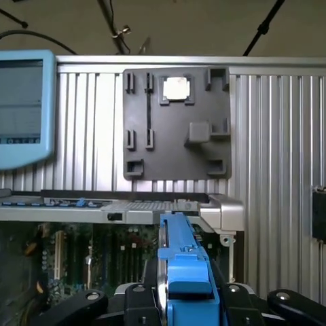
Measured point to point, the disk seen at (x=186, y=268) and the open computer case seen at (x=147, y=211) are 0.249 meters apart.
Looking through the camera, the disk seen at (x=186, y=268) is about 0.099 meters away.
Along the optical axis, the surface at (x=104, y=92) is offset behind the open computer case seen at (x=147, y=211) by 0.183 meters.
In camera coordinates, the surface at (x=239, y=258) has a depth of 0.339 meters.
The scene depth at the surface at (x=187, y=52) is 1.388 meters.
